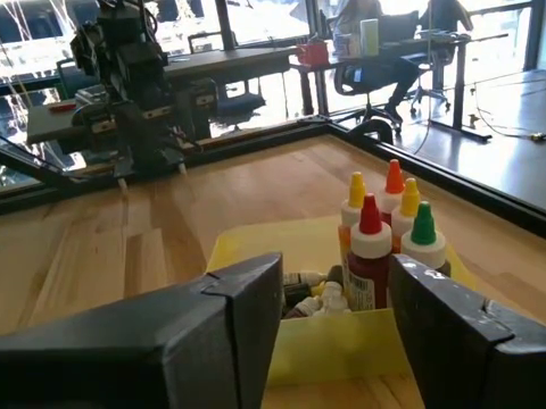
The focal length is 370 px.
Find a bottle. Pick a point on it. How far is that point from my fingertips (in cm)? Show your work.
Where the fingertips would meet: at (341, 268), depth ≈ 10.9 cm
Bottle: at (371, 234), depth ≈ 24.3 cm
Forward = object depth - fingertip depth = 24.3 - 10.9 = 13.4 cm
Right of the fingertips ≈ 3.2 cm
Down from the fingertips ≈ 0.0 cm
Distance = √(forward² + right² + down²) = √(13.4² + 3.2² + 0.0²) = 13.8 cm
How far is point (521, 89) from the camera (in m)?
4.162
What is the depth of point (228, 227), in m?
0.484
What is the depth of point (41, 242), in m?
0.508
